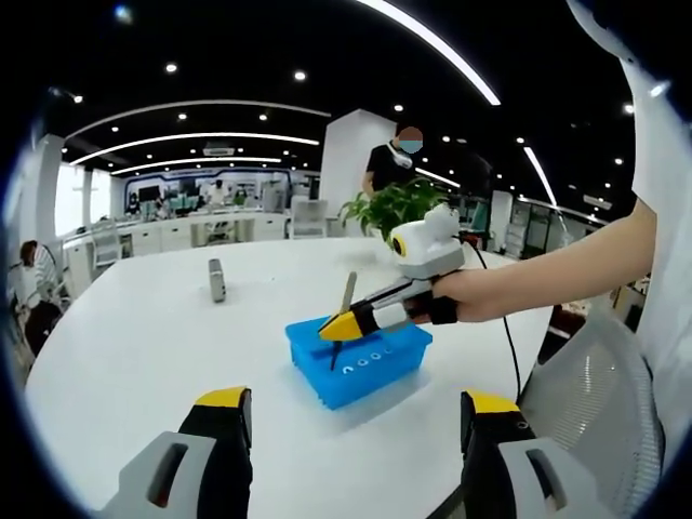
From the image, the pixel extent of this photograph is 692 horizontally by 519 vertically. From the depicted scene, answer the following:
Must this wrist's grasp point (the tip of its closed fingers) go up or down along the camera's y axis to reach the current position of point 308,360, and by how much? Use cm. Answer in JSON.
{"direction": "down", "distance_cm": 2.6}

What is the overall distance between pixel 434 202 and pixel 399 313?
0.630m

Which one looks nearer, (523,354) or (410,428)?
(410,428)

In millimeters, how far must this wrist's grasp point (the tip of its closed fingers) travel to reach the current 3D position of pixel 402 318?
119

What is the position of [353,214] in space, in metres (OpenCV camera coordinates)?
(-0.022, -0.234, 0.768)

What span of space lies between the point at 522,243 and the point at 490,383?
233.05 inches

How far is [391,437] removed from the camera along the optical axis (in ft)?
0.639

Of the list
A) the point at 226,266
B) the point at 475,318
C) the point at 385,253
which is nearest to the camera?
the point at 475,318

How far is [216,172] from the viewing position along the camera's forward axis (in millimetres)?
4041

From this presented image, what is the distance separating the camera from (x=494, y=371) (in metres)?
0.298

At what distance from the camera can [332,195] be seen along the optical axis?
3.268m

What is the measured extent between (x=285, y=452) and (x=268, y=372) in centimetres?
12.2

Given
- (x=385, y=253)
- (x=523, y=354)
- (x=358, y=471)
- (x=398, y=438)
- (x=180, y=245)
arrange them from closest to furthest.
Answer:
1. (x=358, y=471)
2. (x=398, y=438)
3. (x=523, y=354)
4. (x=385, y=253)
5. (x=180, y=245)

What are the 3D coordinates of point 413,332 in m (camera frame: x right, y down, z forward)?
(0.078, 0.073, 0.319)

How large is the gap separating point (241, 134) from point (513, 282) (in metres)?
4.990

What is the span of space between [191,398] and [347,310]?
8.77 inches

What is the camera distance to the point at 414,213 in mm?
706

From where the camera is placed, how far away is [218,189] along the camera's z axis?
4084 mm

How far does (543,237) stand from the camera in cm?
409.5

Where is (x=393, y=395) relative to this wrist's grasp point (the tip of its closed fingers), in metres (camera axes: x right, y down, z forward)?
(0.038, 0.080, 0.139)

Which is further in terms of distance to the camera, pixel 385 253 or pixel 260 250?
pixel 385 253

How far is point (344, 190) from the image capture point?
3009 millimetres

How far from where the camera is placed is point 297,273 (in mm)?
655

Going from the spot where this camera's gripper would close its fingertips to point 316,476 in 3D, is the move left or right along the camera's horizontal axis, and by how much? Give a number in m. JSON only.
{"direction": "left", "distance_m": 0.041}

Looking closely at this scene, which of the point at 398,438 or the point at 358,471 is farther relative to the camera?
the point at 398,438

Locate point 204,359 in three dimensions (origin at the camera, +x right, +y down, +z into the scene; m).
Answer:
(-0.220, 0.110, 0.258)

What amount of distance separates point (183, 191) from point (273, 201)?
2.765 metres
